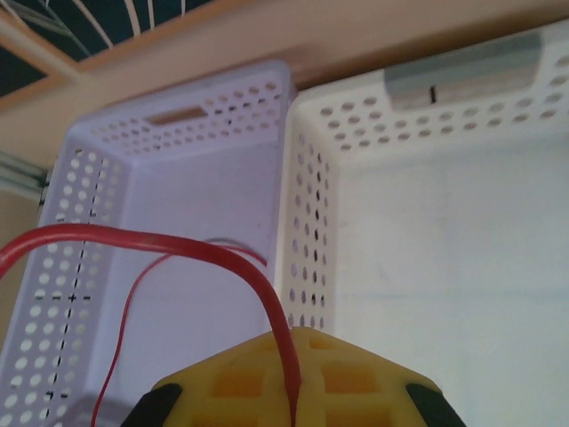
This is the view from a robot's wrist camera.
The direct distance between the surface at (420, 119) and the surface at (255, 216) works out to 6 inches.
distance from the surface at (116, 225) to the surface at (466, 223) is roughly 14 inches
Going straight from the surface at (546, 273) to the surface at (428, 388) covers 8 inches.
